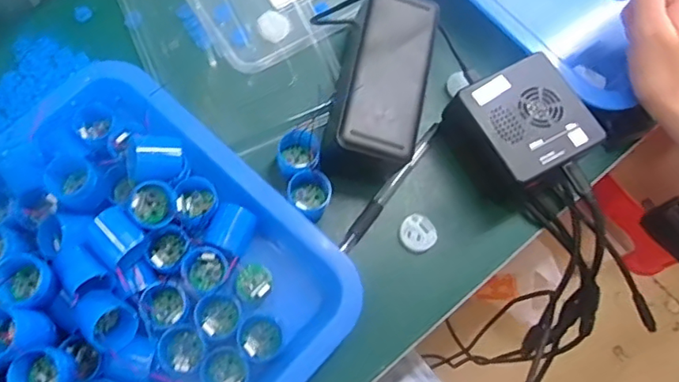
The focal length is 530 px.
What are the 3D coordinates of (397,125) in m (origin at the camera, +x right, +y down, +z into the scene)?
(0.037, -0.043, 0.362)

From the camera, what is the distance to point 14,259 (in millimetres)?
300

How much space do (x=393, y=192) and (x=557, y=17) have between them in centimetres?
22.1

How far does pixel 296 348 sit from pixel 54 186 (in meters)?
0.186

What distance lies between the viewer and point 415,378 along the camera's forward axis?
1.818 feet

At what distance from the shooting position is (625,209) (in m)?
1.101

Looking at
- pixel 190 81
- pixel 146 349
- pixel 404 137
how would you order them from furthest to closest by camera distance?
pixel 190 81 > pixel 404 137 > pixel 146 349

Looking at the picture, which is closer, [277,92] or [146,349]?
[146,349]

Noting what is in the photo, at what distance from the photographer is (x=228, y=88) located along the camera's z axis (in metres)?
0.400

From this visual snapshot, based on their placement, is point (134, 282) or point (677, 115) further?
point (677, 115)

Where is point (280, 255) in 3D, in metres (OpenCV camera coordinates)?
(-0.042, 0.045, 0.364)

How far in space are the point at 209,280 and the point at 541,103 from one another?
254mm

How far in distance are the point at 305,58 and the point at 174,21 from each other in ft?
0.363

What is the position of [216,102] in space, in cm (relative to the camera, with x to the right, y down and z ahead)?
(-9.3, -6.7, 39.5)

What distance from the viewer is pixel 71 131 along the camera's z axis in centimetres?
35.6

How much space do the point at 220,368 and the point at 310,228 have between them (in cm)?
10.7

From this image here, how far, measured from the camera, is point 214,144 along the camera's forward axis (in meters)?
0.362

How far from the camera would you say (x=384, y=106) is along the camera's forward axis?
36.3cm

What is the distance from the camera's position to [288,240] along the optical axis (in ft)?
1.171

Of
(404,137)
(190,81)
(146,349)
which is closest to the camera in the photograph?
(146,349)

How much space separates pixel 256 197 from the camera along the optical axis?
13.97 inches

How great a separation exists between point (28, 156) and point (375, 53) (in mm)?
246

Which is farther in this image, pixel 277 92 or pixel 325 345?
pixel 277 92
